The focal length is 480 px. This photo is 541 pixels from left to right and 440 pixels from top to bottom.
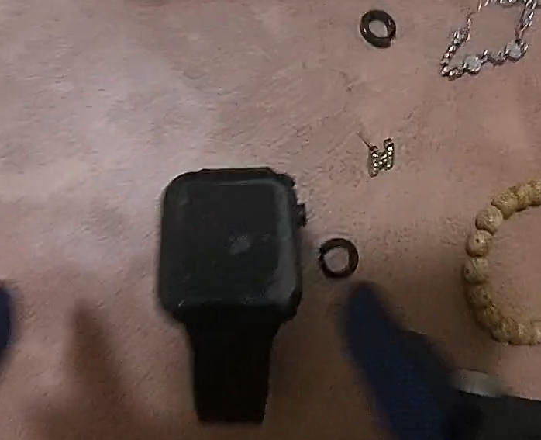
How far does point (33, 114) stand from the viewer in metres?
0.15

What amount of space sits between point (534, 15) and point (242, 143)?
0.463 ft

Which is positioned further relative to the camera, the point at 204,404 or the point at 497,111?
the point at 497,111

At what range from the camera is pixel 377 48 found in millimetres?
163

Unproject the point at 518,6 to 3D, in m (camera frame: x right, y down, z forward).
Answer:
(0.111, -0.084, 0.170)

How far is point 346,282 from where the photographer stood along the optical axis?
0.16 metres

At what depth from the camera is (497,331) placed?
0.16 meters

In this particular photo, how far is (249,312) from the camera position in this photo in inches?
4.21

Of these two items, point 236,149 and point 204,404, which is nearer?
point 204,404

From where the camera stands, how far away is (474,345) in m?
0.16

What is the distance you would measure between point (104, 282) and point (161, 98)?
6.6 cm

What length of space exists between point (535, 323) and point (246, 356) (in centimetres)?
12.1

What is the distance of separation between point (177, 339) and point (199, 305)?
0.175 feet

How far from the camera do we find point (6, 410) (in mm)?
147

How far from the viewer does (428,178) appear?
0.16 meters

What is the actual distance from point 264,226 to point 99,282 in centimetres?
7.2

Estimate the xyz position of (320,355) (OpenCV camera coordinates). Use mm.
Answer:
(18, 46, 157)

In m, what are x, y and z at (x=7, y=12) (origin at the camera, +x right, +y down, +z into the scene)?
(-0.101, -0.080, 0.152)

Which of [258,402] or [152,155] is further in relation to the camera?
[152,155]

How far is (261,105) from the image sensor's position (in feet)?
0.52

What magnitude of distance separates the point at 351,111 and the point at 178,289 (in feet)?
0.30
